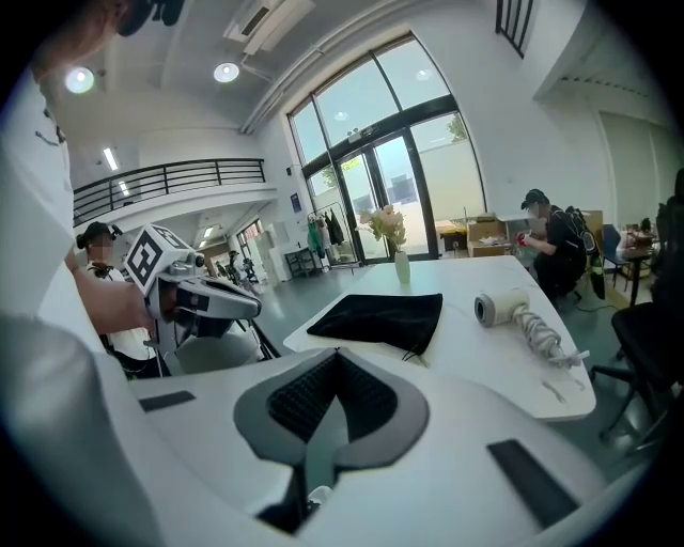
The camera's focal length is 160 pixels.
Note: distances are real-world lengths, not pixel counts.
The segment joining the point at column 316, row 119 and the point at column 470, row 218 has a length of thirteen feet.
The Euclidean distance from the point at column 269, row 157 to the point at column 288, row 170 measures three feet.
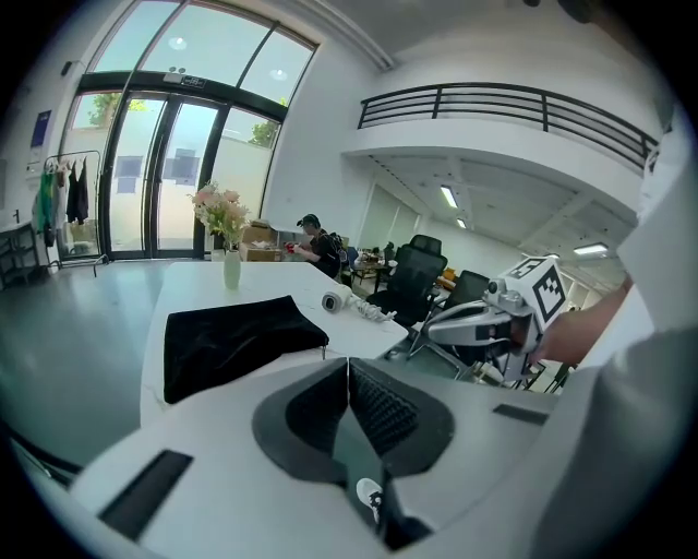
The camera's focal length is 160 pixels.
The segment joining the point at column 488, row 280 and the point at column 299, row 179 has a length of ten feet.
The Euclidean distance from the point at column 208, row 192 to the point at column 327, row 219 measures ten feet.
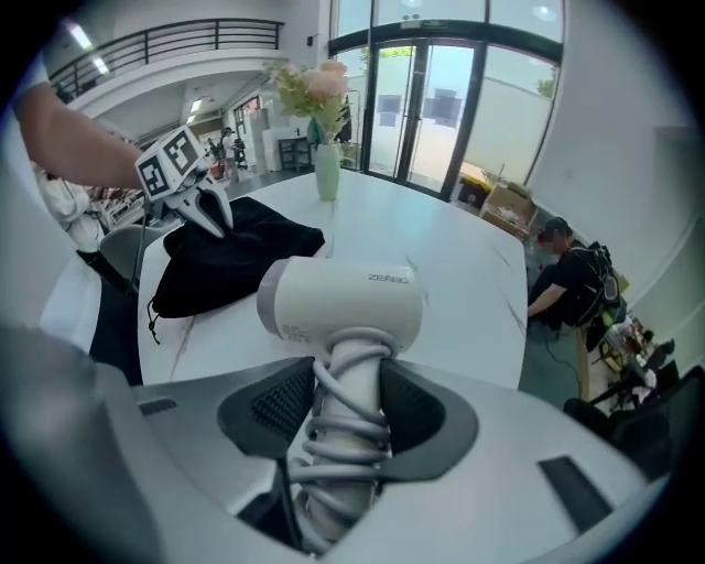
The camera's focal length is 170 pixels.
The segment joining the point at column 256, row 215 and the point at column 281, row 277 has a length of one foot.
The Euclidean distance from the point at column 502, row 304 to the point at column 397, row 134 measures ten feet.
